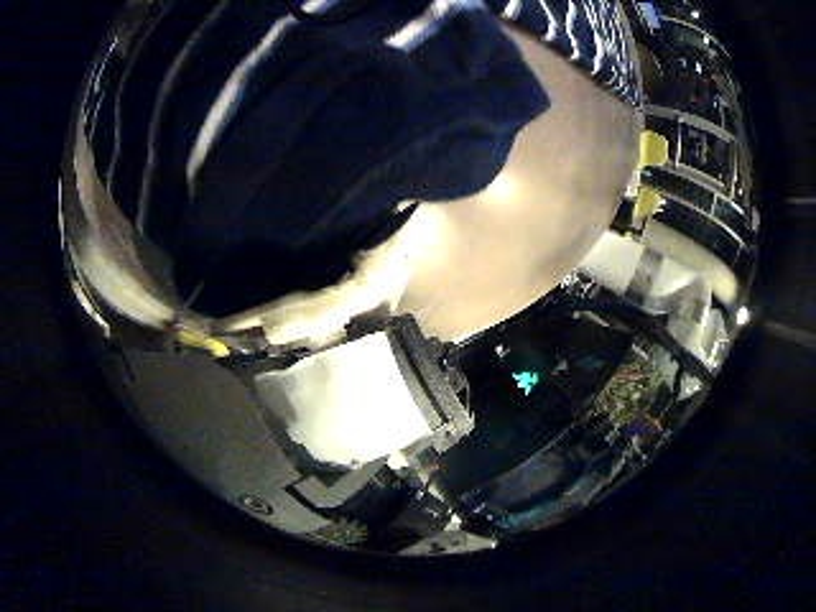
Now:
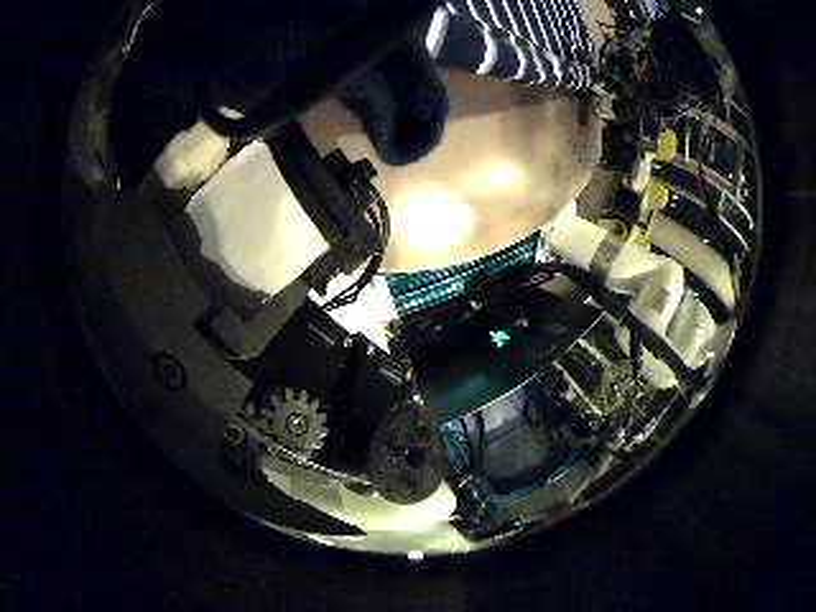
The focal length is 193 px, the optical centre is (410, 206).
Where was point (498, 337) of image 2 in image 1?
[524, 381]
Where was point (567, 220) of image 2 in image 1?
[600, 238]
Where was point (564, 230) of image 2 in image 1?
[598, 250]
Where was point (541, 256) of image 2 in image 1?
[569, 281]
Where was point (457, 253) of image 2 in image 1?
[508, 313]
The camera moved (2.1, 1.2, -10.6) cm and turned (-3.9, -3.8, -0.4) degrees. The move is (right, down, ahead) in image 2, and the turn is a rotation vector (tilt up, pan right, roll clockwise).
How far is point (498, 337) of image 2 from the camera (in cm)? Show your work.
Same point in image 1: (524, 381)
Lens distortion: too large to triangulate
Depth by eye ≈ 30.6 cm
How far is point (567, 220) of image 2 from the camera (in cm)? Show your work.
Same point in image 1: (600, 238)
Lens distortion: too large to triangulate
Depth by eye ≈ 33.1 cm
